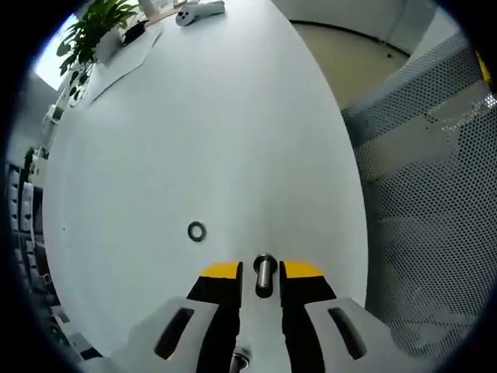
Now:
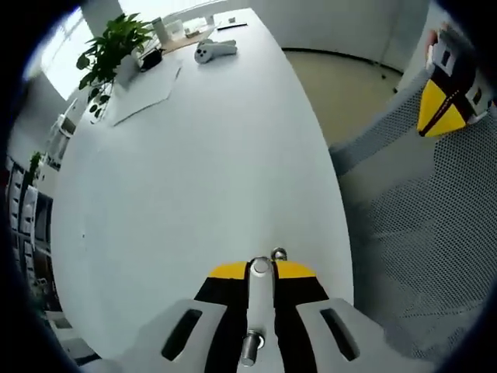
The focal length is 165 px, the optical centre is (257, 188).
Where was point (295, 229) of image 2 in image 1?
[291, 225]
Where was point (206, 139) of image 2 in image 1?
[175, 100]
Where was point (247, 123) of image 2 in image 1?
[228, 77]
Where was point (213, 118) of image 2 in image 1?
[187, 75]
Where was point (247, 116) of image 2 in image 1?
[229, 69]
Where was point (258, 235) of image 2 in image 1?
[235, 232]
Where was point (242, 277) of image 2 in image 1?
on the gripper
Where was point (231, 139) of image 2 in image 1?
[204, 97]
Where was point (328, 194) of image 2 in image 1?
[342, 173]
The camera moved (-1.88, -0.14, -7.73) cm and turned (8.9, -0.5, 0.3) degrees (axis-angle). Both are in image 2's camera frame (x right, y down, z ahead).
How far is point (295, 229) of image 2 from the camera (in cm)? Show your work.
In image 1: (291, 225)
Lens distortion: small
Without the rotation = (291, 225) rotated by (-8.9, 0.5, -0.3) degrees = (294, 253)
Parallax in y = 253 - 229 = 24 px
Pixels from centre = 253 - 188 = 65 px
Depth = (focal length * move down - pixels from centre * move ahead) / parallax = (165 * (-0.14) - 65 * (-7.73)) / 24 = (-23.1 - (-502.45)) / 24 = 479.35 / 24 = 20.0 cm
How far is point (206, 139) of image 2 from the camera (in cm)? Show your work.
In image 1: (175, 100)
Lens distortion: too large to triangulate
Estimated depth ~ 26.8 cm
